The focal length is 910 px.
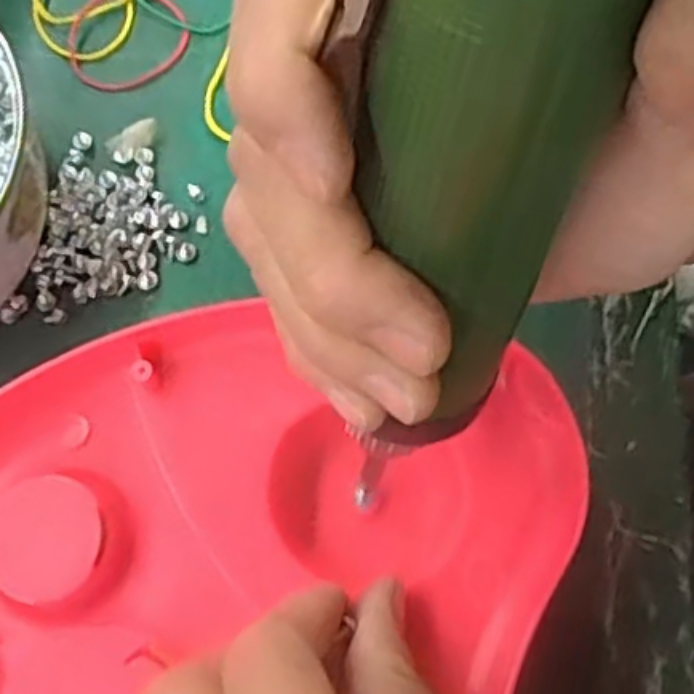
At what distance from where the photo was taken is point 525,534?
0.260m

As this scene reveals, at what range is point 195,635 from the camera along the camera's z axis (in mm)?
254

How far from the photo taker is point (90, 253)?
32.0 centimetres

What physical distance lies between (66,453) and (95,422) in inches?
0.47

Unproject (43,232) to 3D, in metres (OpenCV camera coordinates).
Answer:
(-0.109, -0.041, 0.321)

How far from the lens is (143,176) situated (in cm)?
33.2

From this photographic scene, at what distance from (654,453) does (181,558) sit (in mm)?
158

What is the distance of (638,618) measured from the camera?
0.972 ft

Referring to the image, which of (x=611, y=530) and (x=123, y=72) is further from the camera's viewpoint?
(x=123, y=72)

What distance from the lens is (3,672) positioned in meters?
0.252

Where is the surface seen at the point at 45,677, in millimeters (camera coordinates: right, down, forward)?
(-81, 87, 251)

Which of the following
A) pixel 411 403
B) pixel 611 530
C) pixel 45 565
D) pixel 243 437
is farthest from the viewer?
pixel 611 530

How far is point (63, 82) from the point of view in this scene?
345 mm

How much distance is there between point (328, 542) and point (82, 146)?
17.3 cm

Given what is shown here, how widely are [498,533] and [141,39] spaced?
0.756 ft

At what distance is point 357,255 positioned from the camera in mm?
160

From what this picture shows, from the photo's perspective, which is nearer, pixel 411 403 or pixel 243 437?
pixel 411 403

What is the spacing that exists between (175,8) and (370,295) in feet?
0.803

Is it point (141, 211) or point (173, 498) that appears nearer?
point (173, 498)

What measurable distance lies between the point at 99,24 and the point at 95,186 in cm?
7.3

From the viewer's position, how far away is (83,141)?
33.4 cm

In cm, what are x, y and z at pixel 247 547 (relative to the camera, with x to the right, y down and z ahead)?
(-2.9, 5.6, 26.5)

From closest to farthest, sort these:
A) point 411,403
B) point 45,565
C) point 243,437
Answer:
point 411,403, point 45,565, point 243,437
